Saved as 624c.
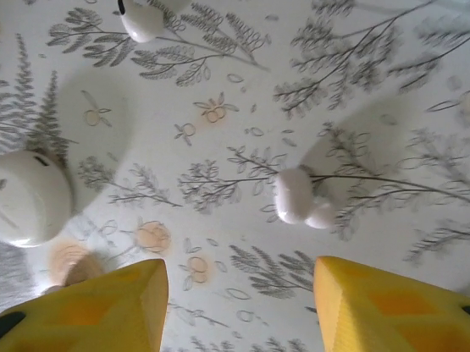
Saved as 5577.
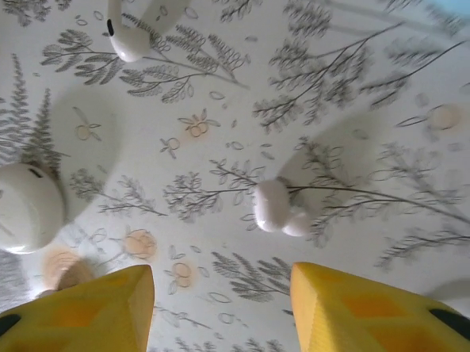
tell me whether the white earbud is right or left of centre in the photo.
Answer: Left.
